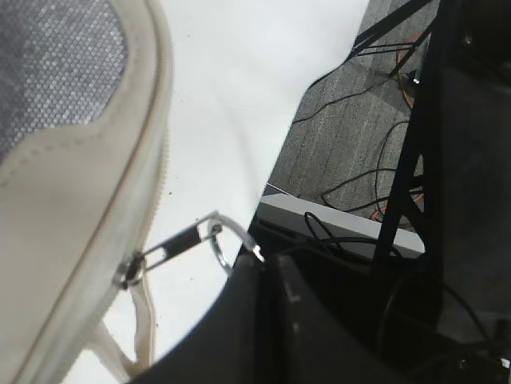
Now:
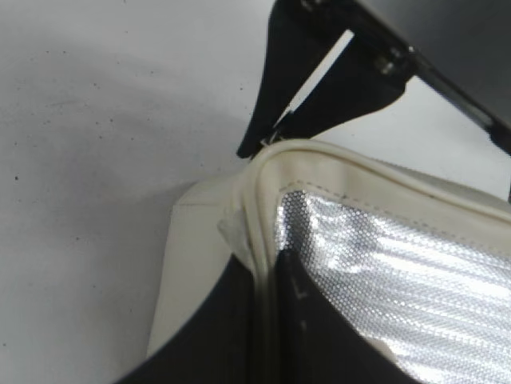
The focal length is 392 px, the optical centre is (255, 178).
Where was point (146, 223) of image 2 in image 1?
out of view
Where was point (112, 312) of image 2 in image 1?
out of view
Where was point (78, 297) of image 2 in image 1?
out of view
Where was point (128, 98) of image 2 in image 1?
out of view
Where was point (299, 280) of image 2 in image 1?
on the gripper
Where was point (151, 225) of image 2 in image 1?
out of view
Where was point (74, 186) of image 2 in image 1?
out of view
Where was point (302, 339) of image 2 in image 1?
on the gripper
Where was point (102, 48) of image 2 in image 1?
out of view
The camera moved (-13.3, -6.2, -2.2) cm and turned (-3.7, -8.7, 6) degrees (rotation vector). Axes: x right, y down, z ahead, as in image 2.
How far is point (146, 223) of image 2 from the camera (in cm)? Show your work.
Same point in image 1: out of view, so can't triangulate
Depth ≈ 22.6 cm
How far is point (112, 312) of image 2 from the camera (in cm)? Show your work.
Same point in image 1: out of view, so can't triangulate
Depth ≈ 21.9 cm
